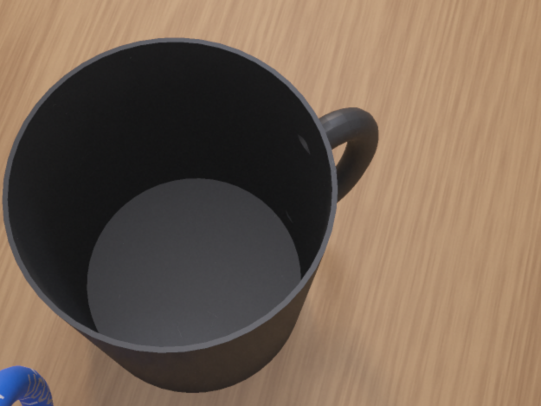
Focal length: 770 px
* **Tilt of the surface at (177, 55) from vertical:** 0°
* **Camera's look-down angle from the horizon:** 71°
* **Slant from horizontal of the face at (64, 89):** 90°
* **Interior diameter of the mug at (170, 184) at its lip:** 3.3 inches
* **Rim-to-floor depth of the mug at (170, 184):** 4.2 inches
